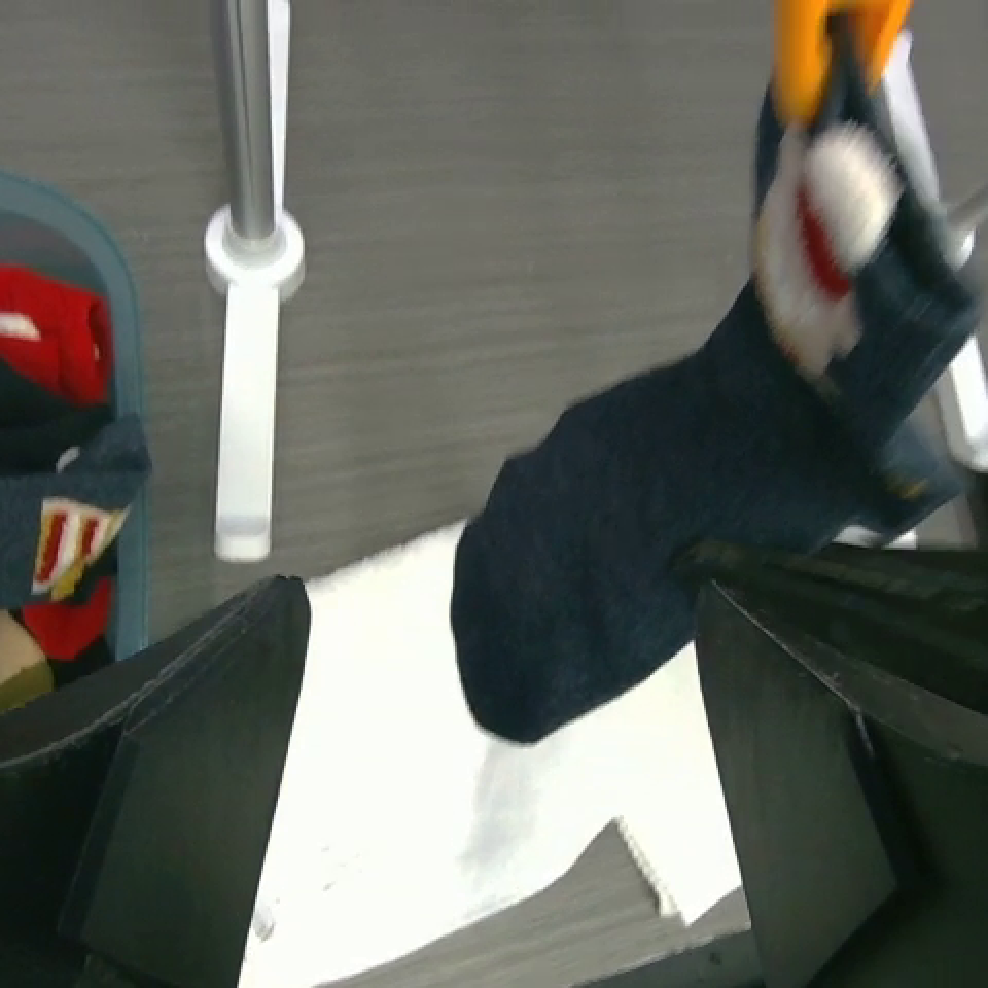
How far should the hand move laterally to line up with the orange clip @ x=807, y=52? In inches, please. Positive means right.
2
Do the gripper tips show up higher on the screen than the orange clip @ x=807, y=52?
no
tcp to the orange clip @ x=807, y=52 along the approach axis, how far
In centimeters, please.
8
